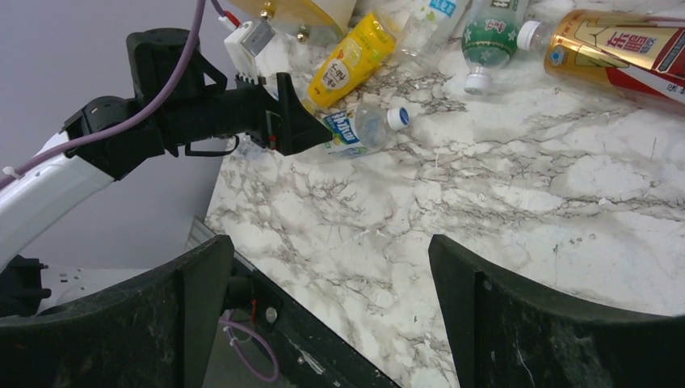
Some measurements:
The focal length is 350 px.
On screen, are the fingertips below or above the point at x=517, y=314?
above
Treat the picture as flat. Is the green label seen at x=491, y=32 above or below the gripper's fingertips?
above
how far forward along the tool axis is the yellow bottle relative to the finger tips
about 16.1 in
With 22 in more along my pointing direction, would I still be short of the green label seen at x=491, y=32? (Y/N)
N
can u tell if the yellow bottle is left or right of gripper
right
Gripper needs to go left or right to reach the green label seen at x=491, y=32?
right
